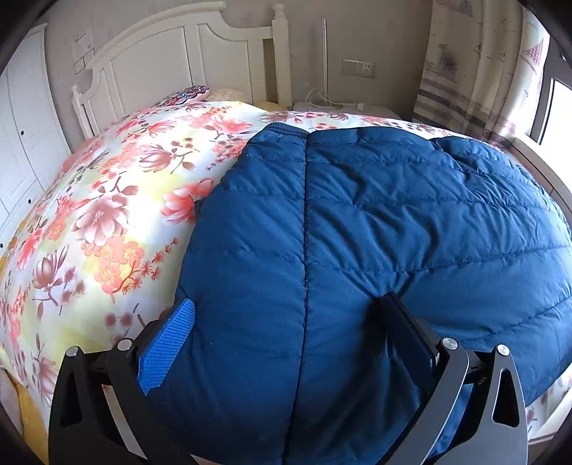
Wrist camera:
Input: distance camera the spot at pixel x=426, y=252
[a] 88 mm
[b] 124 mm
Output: b
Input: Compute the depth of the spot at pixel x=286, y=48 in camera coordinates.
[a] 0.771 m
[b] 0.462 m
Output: a
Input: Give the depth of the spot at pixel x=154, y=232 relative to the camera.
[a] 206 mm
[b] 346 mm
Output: a
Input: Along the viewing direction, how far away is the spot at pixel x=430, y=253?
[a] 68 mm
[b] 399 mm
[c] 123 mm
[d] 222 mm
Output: c
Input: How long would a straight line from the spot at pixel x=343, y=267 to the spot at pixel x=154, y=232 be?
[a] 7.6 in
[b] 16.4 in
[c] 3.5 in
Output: a
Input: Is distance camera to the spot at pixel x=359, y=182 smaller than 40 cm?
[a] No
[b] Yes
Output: b
